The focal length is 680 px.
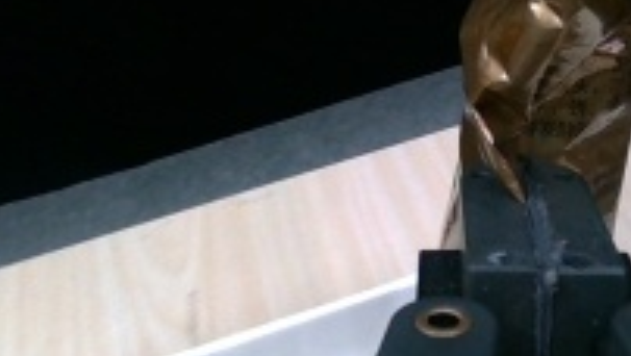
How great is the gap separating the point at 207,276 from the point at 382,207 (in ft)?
0.351

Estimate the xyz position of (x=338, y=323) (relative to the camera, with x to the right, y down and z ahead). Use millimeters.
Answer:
(10, 57, 270)

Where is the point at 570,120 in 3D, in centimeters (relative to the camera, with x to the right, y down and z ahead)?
(4.2, -1.0, 10.8)

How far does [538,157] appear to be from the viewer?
0.363ft

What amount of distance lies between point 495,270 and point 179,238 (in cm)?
36.4

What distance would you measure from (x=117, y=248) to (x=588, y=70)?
37.2cm

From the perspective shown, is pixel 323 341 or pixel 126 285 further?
pixel 126 285

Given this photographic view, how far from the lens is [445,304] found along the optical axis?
0.074 meters

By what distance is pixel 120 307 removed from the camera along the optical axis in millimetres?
402

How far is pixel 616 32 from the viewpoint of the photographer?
0.324 ft

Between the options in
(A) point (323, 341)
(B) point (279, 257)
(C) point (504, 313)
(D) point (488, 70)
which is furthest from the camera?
(B) point (279, 257)

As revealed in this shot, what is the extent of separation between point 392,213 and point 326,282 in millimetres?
59

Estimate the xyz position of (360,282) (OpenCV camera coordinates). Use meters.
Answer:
(0.026, 0.058, 0.378)

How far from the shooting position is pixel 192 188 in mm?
923

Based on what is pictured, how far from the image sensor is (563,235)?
84mm

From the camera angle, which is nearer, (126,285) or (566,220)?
(566,220)

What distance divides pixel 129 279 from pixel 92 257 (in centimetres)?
3.3

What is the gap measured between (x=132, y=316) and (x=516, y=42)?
0.339 meters

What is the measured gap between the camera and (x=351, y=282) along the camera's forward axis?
380mm

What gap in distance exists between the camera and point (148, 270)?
41.6 centimetres

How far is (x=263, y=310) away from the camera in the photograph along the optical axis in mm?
380

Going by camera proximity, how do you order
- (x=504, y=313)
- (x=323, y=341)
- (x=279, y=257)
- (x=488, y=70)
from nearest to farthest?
(x=504, y=313) < (x=488, y=70) < (x=323, y=341) < (x=279, y=257)

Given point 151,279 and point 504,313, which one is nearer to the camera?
point 504,313
